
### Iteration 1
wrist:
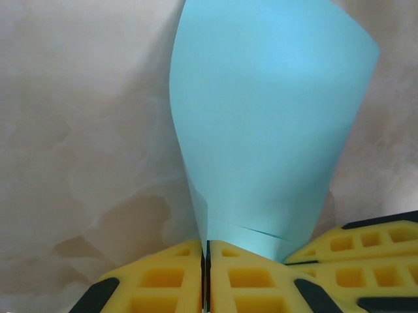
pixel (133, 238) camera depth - 9.5 cm
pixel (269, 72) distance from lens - 11.1 cm

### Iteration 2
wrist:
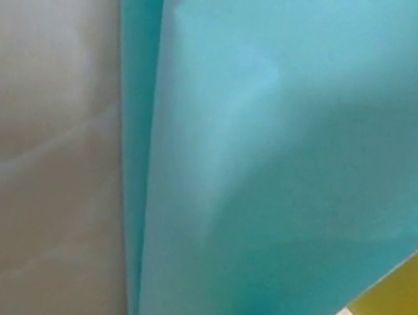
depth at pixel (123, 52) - 8.3 cm
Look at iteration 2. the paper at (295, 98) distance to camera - 7.2 cm

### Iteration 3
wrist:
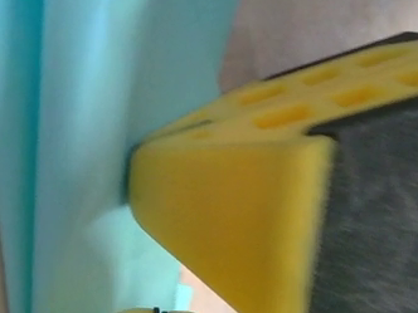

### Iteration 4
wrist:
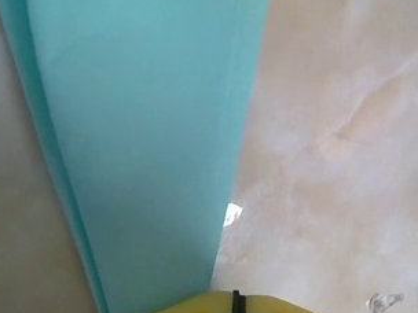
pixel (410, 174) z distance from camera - 12.4 cm
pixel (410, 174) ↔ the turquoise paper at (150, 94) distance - 7.0 cm
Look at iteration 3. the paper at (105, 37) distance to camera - 8.3 cm
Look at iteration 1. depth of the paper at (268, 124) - 11.4 cm
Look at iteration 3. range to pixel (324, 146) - 6.8 cm
